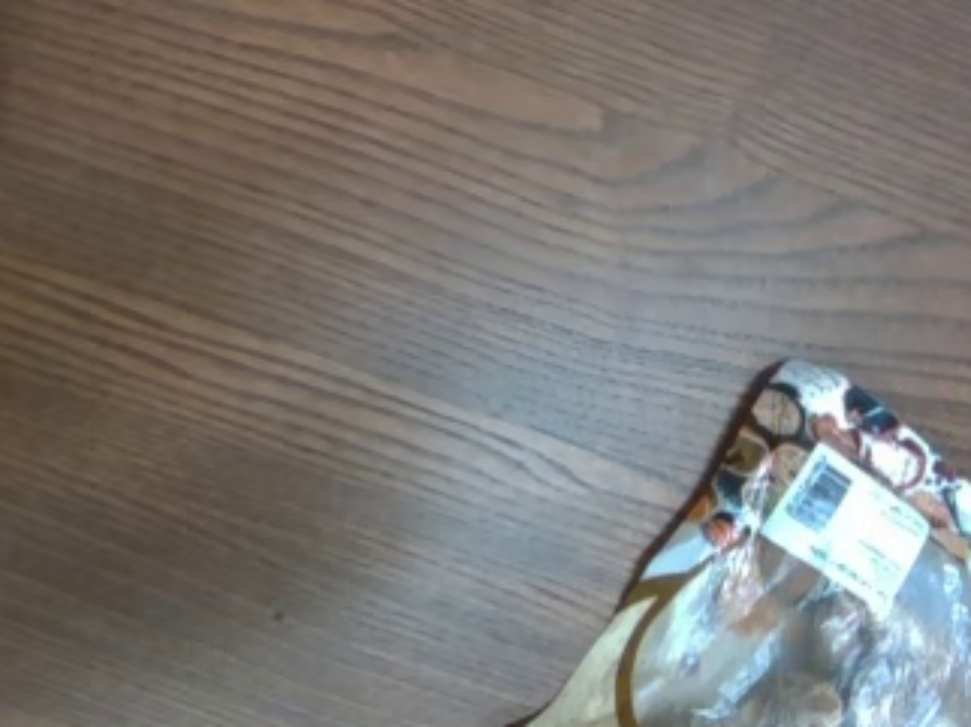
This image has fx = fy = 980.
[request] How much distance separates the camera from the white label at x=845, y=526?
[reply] I'd estimate 35 cm.
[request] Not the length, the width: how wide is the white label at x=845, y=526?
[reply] Probably around 5 cm.
